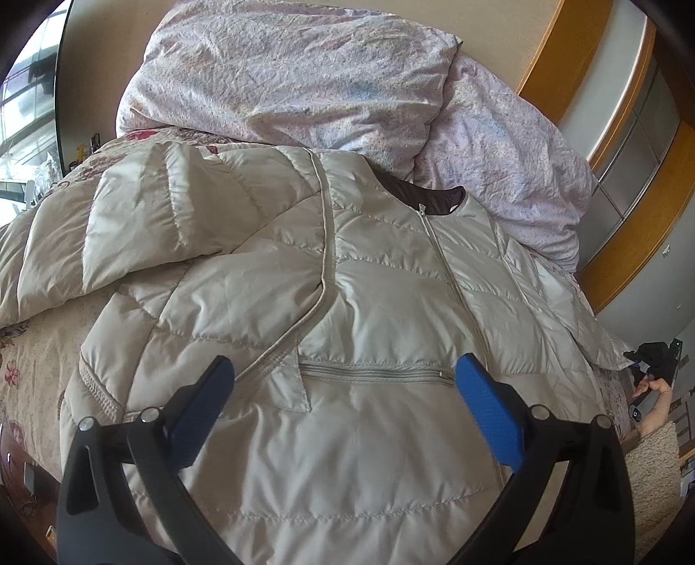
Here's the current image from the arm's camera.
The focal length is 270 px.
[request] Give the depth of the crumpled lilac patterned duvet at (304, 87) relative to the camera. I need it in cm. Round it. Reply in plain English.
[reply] I'd estimate 37 cm.
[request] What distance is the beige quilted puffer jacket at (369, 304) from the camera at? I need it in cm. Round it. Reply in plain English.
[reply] Its depth is about 20 cm.
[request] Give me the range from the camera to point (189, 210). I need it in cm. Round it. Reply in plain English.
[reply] 19 cm, roughly.
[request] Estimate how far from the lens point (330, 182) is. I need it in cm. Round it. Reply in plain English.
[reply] Depth: 33 cm.
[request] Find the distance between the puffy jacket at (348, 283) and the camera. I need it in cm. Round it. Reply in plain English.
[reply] Depth: 21 cm.
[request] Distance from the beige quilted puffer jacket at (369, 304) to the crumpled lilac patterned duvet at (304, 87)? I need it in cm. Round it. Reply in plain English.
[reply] They're about 40 cm apart.
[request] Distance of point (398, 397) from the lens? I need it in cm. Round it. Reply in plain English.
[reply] About 16 cm.
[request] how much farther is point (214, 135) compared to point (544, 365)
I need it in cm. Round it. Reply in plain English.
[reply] 13 cm.
